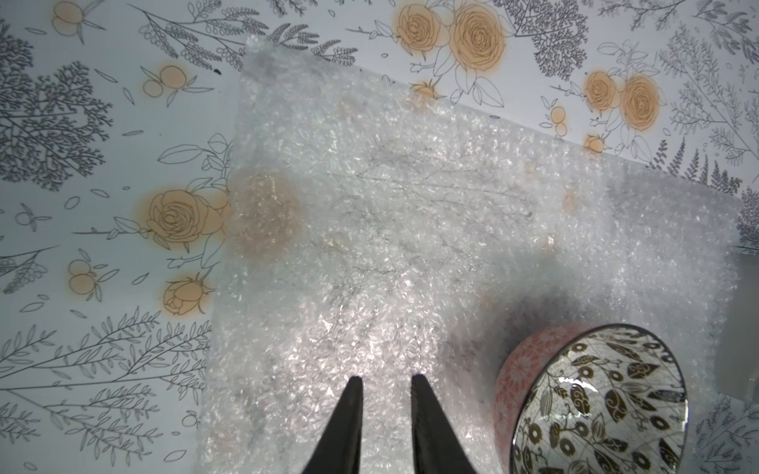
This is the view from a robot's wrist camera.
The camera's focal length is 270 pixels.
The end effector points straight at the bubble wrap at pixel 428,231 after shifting three centimetres to the right and one centimetre up.
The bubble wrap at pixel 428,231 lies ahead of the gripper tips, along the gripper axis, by nine centimetres.
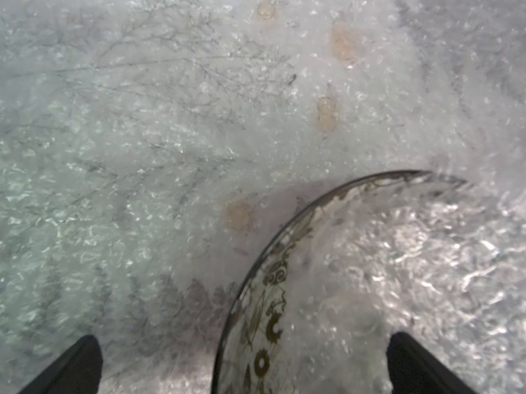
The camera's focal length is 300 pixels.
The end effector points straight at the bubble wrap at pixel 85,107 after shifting seven centimetres to the left and five centimetres up.
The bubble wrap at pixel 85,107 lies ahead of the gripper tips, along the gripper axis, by six centimetres.
